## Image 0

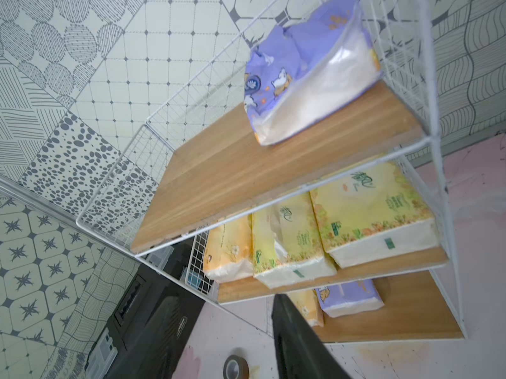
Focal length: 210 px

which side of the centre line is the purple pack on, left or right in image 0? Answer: Right
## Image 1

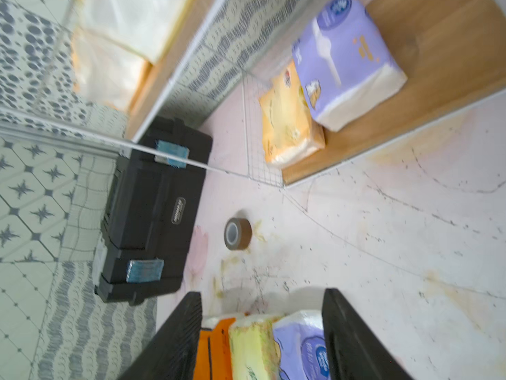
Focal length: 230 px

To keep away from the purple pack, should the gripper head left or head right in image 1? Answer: Left
